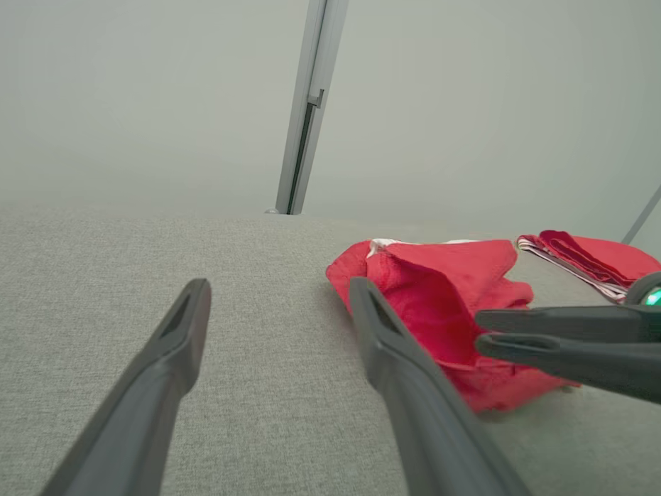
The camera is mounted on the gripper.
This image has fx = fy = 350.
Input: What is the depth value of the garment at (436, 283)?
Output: About 255 mm.
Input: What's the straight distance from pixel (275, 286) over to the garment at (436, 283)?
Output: My estimate is 133 mm.
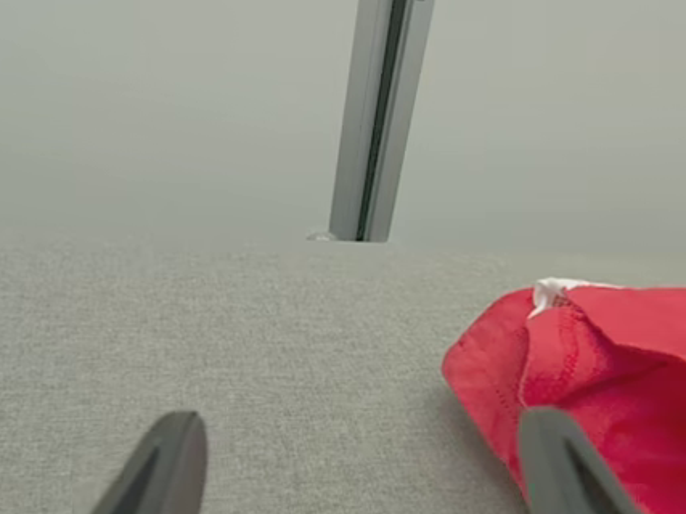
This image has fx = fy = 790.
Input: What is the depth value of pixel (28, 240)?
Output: About 428 mm.
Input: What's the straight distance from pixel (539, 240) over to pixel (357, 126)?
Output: My estimate is 234 mm.
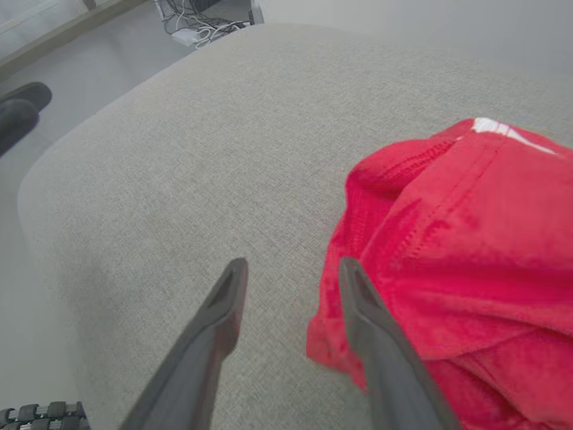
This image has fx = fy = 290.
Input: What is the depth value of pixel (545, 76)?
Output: About 267 mm.
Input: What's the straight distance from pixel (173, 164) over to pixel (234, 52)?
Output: My estimate is 243 mm.
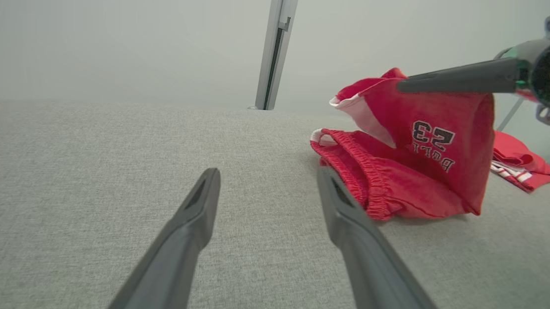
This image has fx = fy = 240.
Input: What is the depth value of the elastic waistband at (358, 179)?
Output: About 250 mm.
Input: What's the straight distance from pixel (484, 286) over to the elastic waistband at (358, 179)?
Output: My estimate is 145 mm.
